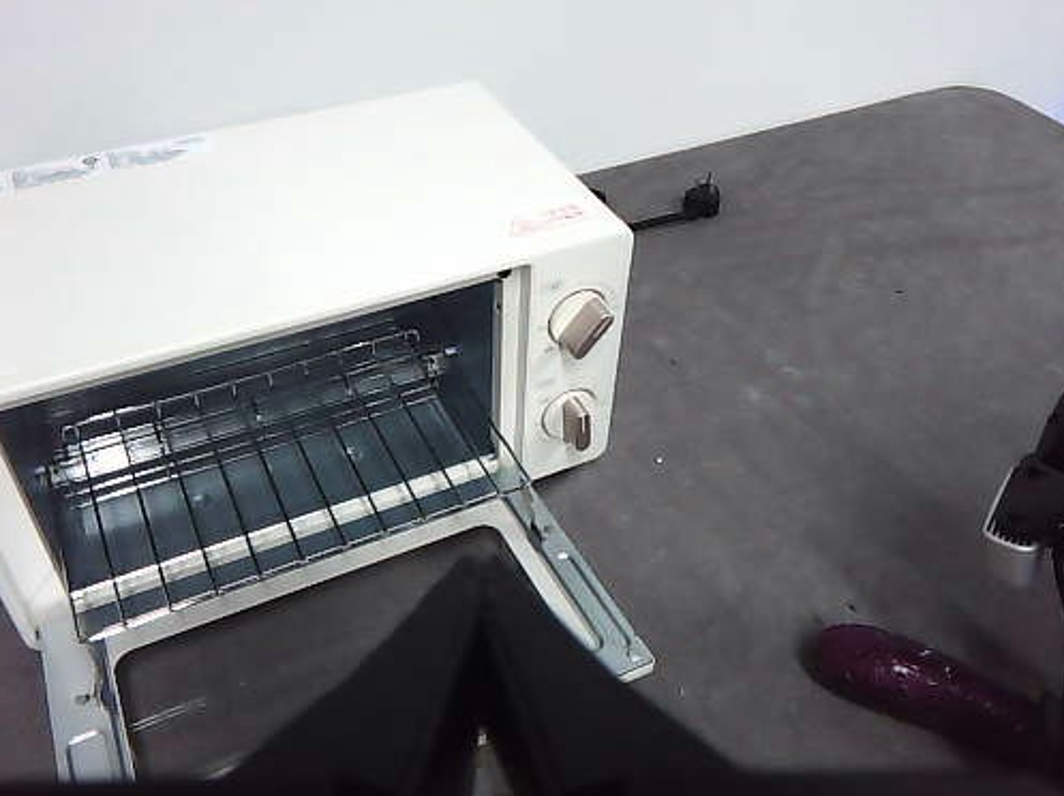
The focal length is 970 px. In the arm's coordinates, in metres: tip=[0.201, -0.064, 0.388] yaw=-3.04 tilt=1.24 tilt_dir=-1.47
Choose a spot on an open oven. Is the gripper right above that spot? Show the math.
Open oven: pixel (251, 307)
Going straight down, the gripper lands: below the picture
Offset right in the picture ≈ -0.110 m
Offset up in the picture ≈ 0.310 m
Picture right, in the arm's axes = (cos(yaw), sin(yaw)) = (cos(-3.04), sin(-3.04)) = (-0.995, -0.101)
Picture up, in the arm's axes = (-sin(yaw), cos(yaw)) = (0.101, -0.995)
Move = offset right × picture right + offset up × picture up = -0.110 × (-0.995, -0.101) + 0.310 × (0.101, -0.995) = (0.141, -0.297) m
New position = tip + move = (0.201, -0.064) + (0.141, -0.297) = (0.342, -0.361) m
Length of the move = √(0.141² + (-0.297)²) = 0.329 m
Lined up (within 0.02 m)? 0.329 ≥ 0.02, so no
